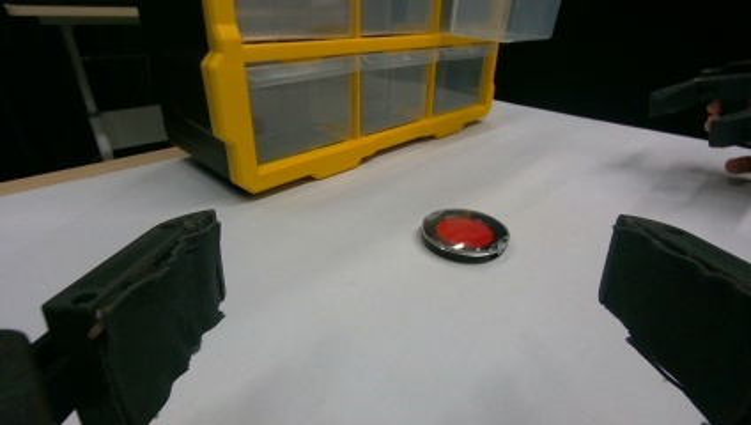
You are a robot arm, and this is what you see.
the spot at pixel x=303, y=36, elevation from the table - 12.3cm
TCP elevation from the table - 9.0cm
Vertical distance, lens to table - 15.1cm
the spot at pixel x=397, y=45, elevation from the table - 11.2cm
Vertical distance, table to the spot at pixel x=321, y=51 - 11.2cm
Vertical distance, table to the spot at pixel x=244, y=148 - 4.7cm
